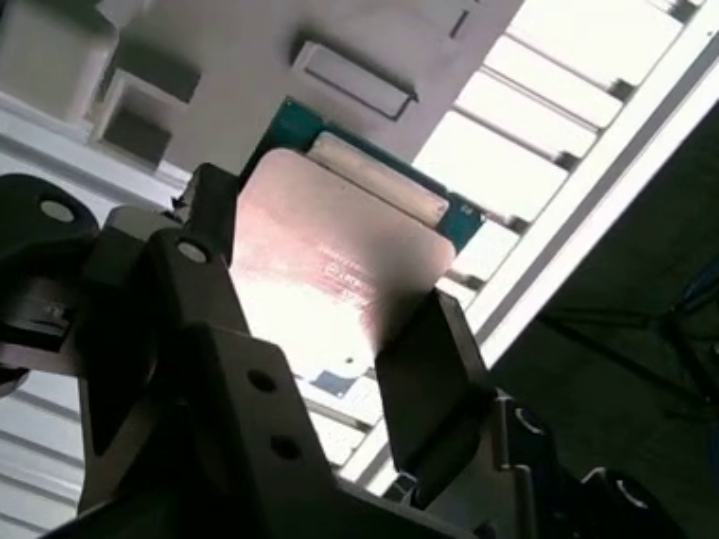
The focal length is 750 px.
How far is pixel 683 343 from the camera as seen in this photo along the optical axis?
1284 millimetres

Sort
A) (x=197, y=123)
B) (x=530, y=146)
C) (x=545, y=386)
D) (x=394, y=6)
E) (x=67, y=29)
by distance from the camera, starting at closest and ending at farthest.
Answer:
(x=67, y=29), (x=394, y=6), (x=197, y=123), (x=530, y=146), (x=545, y=386)

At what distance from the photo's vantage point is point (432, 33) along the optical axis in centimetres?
33.9

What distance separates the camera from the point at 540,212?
0.398 metres

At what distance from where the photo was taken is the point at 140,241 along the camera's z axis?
11.7 cm

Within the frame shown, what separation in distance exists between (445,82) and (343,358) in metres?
0.220

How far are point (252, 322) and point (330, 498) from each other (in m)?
0.082

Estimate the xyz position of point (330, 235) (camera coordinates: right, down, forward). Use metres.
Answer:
(-0.006, -0.006, 0.147)

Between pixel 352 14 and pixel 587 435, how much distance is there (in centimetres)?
141.2

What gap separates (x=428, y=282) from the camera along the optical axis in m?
0.154

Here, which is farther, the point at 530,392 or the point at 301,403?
the point at 530,392

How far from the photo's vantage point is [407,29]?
0.338m

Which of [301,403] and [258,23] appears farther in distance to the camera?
[258,23]

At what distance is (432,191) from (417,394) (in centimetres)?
3.9

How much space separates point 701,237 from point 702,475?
605 mm

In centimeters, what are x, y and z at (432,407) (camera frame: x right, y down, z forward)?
(1.3, 2.6, 14.0)

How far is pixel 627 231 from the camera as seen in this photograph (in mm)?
1352

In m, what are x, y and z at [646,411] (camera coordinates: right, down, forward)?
(0.568, 0.286, 1.557)

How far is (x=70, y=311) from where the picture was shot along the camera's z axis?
4.09 inches

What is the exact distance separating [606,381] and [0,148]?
52.97 inches

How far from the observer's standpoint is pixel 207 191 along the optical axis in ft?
0.455

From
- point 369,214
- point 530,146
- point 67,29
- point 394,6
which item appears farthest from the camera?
point 530,146

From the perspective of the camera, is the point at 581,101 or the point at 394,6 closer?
the point at 394,6
